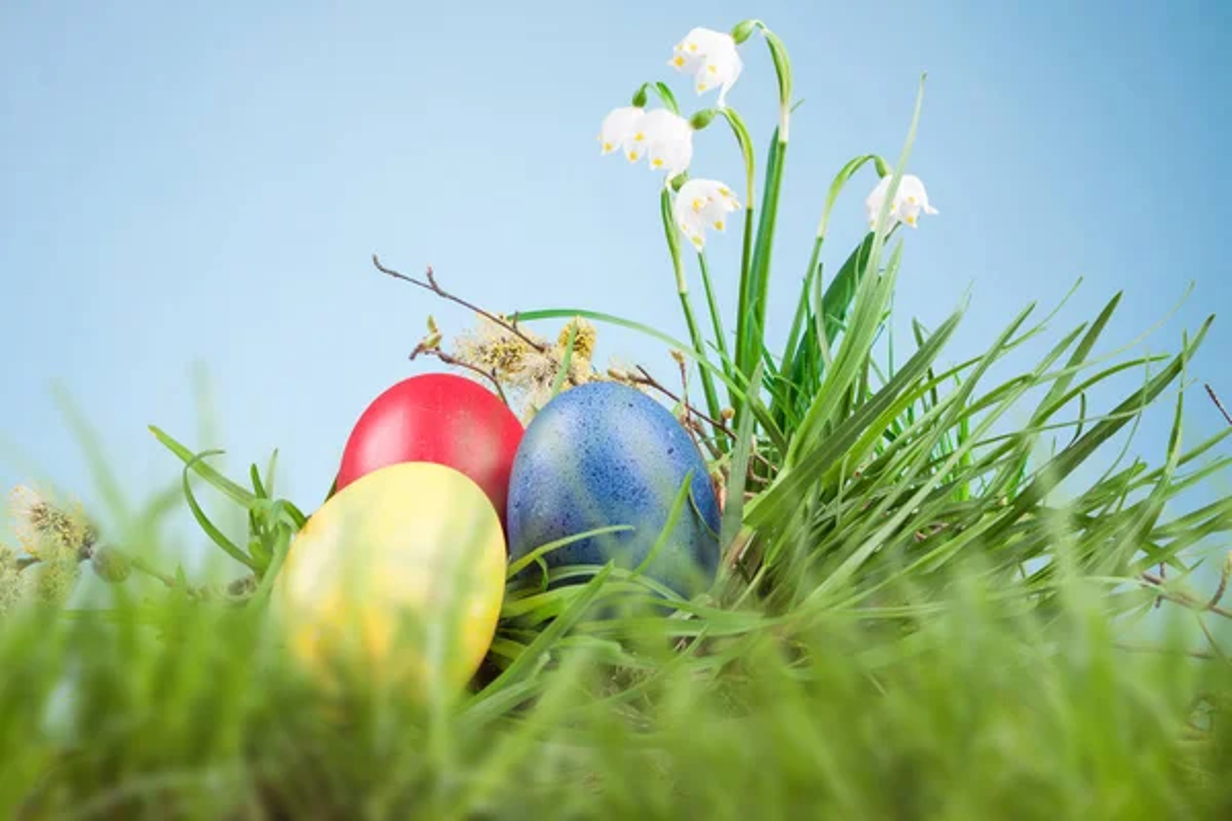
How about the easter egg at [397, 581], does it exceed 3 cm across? Yep
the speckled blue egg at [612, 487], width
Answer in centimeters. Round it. I'd estimate 4 cm.
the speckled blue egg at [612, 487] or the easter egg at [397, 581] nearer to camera That would be the easter egg.
